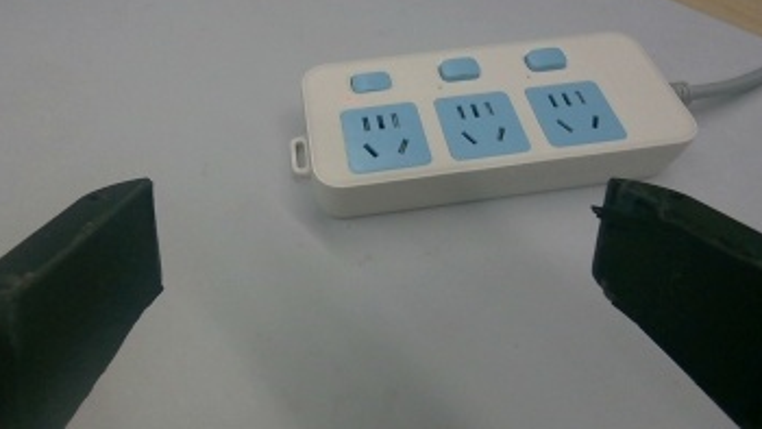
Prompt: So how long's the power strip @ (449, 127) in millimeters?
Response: 177 millimetres.

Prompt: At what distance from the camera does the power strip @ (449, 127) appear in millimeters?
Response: 203 millimetres.

